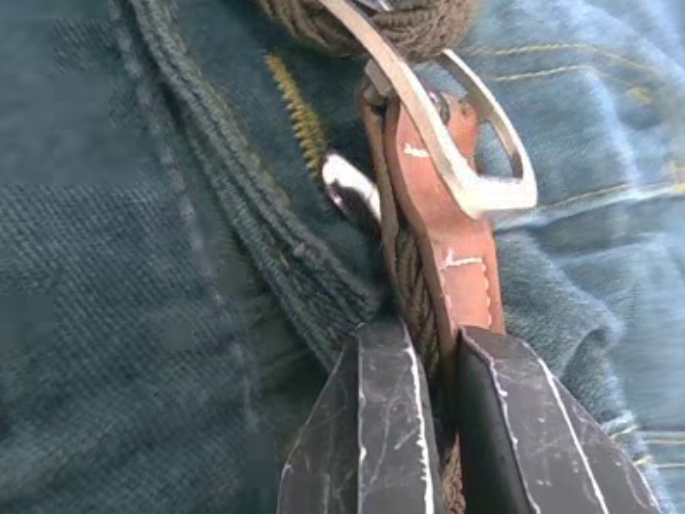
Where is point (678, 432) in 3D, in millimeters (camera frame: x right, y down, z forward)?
(84, 44, 163)

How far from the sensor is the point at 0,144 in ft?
0.299

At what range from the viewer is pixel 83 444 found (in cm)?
8.6

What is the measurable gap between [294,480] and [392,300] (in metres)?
0.049

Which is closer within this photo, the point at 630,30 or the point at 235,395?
the point at 235,395

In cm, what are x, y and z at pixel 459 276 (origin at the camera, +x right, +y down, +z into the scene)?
(1.7, 0.3, 9.7)

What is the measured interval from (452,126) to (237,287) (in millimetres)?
41

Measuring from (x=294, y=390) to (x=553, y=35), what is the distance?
0.379 feet

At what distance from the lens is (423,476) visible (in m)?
0.063

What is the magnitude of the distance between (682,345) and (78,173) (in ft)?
0.495

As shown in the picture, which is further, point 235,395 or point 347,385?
point 235,395

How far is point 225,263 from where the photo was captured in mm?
104

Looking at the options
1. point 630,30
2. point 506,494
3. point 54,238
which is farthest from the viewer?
point 630,30

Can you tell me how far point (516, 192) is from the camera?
10.3cm

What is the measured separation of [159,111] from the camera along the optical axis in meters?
0.106

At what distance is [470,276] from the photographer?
99mm

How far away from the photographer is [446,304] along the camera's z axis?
94mm

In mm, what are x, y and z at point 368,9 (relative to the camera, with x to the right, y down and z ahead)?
(4, -39, 106)

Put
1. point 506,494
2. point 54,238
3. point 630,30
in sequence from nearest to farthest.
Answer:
point 506,494 < point 54,238 < point 630,30

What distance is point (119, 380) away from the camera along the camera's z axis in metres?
0.091

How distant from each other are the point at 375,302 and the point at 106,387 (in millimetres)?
43
